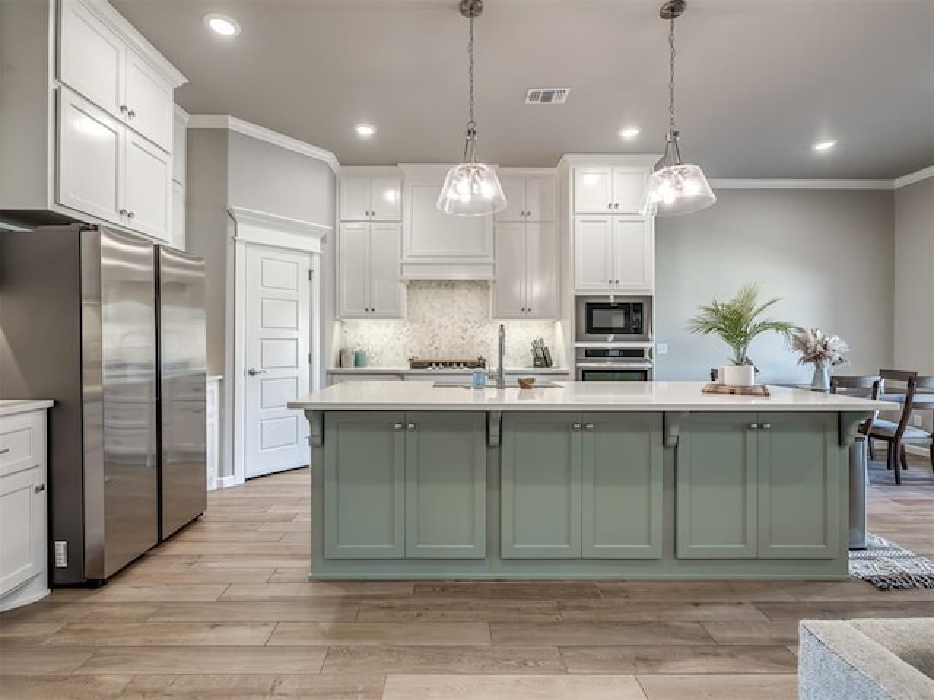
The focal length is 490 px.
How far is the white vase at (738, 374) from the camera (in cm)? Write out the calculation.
Endpoints: (720, 375), (755, 375)
Actual size ≈ 18.4 cm
Size in the image = 755 − 720 = 35 px
Depth = focal length × actual size / size in the image = 490 × 18.4 / 35 = 257.6 cm
